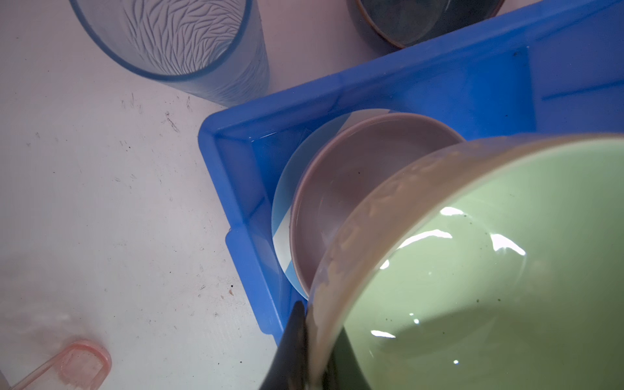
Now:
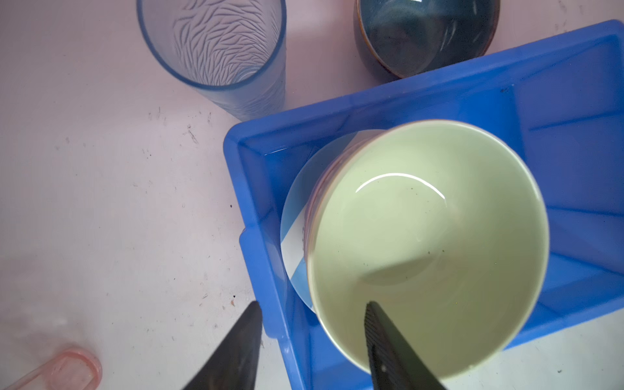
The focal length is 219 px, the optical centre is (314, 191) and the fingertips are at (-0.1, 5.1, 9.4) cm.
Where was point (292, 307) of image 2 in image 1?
[287, 298]
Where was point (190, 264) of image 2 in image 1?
[185, 258]
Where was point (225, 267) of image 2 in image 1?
[220, 258]
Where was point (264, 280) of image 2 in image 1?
[255, 280]
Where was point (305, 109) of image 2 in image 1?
[287, 93]
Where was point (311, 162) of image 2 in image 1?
[300, 149]
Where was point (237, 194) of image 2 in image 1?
[218, 192]
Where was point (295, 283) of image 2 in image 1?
[290, 276]
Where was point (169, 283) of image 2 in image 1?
[165, 277]
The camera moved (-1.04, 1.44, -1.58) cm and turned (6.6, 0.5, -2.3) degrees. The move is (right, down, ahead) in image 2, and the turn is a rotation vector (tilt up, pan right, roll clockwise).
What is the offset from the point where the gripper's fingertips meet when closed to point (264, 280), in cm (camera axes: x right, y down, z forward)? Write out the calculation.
Match in image 1: (255, 280)
Lens distortion: small
Without the rotation = (255, 280) rotated by (-6.6, -0.5, 2.3) degrees = (245, 309)
Shift in y = 309 − 280 = 29 px
Pixels from centre = 309 − 191 = 118 px
Depth = (focal length × move down − pixels from centre × move ahead) / shift = (219 × 1.44 − 118 × (-1.58)) / 29 = (315.36 − (-186.44)) / 29 = 501.8 / 29 = 17.3 cm
Right of the camera ≈ -3.9 cm
Down from the camera ≈ 6.6 cm
Offset = (right, down, depth) − fingertips = (-3.9, 6.6, 17.3) − (-0.1, 5.1, 9.4) = (-3.8, 1.5, 7.9) cm
Would closing now pinch that exact spot? no
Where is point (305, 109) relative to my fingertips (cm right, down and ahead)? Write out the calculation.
Match in image 1: (287, 93)
Lens distortion: small
Without the rotation = (287, 93) rotated by (-6.6, -0.5, 2.3) degrees = (290, 121)
Shift in x = 290 − 305 = -15 px
Pixels from centre = 290 − 314 = -24 px
Depth = (focal length × move right − pixels from centre × move ahead) / shift = (219 × (-1.04) − (-24) × (-1.58)) / (-15) = (-227.76 − 37.92) / (-15) = -265.68 / (-15) = 17.7 cm
Right of the camera ≈ -0.7 cm
Down from the camera ≈ -6.2 cm
Offset = (right, down, depth) − fingertips = (-0.7, -6.2, 17.7) − (-0.1, 5.1, 9.4) = (-0.6, -11.3, 8.3) cm
Would closing now pinch that exact spot? no
